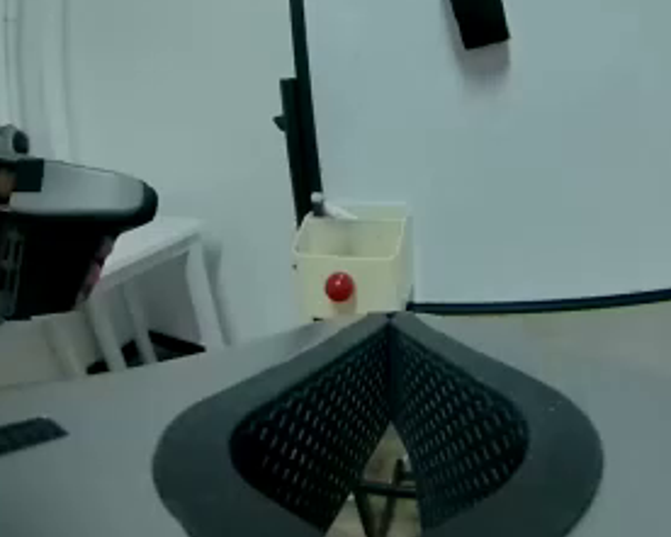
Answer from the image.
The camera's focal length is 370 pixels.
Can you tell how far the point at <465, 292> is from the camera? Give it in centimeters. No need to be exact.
Seen from the camera, the point at <465, 292> lies at a depth of 49 centimeters.

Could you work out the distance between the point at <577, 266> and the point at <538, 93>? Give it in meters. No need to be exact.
Between the point at <577, 266> and the point at <538, 93>, the distance is 0.23 meters.

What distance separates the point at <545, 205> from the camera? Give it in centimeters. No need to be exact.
The distance between the lens and the point at <545, 205> is 40 centimeters.

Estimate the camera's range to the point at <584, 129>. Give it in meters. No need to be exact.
From where the picture was taken, the point at <584, 129> is about 0.34 meters away.

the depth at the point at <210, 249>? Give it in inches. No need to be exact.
The distance from the camera to the point at <210, 249> is 56 inches.

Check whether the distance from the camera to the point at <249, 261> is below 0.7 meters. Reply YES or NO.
NO

